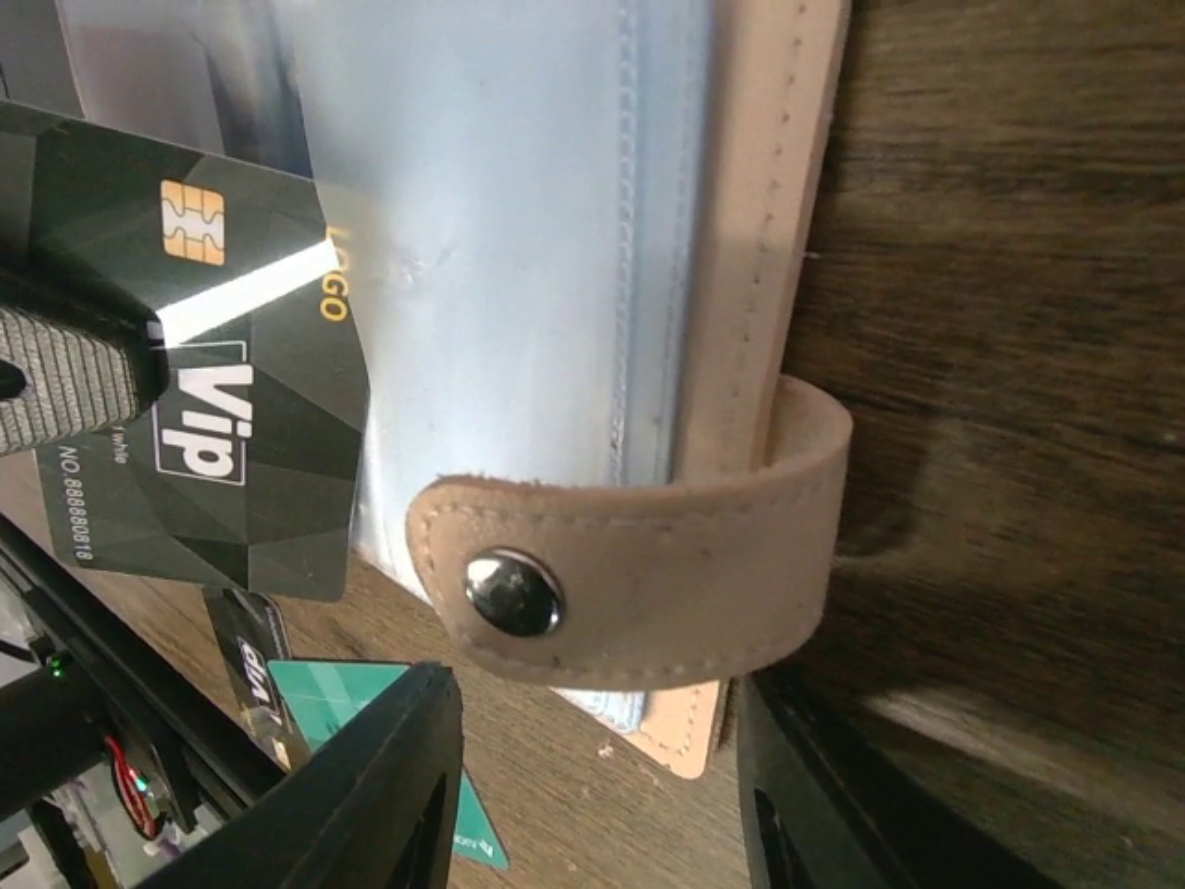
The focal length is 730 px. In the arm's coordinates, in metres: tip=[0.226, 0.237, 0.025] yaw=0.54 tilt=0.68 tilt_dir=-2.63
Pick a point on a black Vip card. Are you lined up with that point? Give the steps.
Black Vip card: at (232, 436)
Spot straight below the gripper: (645, 664)
Gap right in the image ≈ -0.075 m
Gap up in the image ≈ 0.021 m
Image right, in the arm's axes = (cos(yaw), sin(yaw)) = (cos(0.54), sin(0.54)) = (0.858, 0.514)
Image up, in the arm's axes = (-sin(yaw), cos(yaw)) = (-0.514, 0.858)
Move = gap right * image right + gap up * image up = -0.075 * (0.858, 0.514) + 0.021 * (-0.514, 0.858) = (-0.075, -0.021) m
Goal = tip + move = (0.226, 0.237) + (-0.075, -0.021) = (0.151, 0.216) m
Distance to move = sqrt((-0.075)^2 + (-0.021)^2) = 0.078 m
Lined up (within 0.02 m)? 0.078 >= 0.02, so no
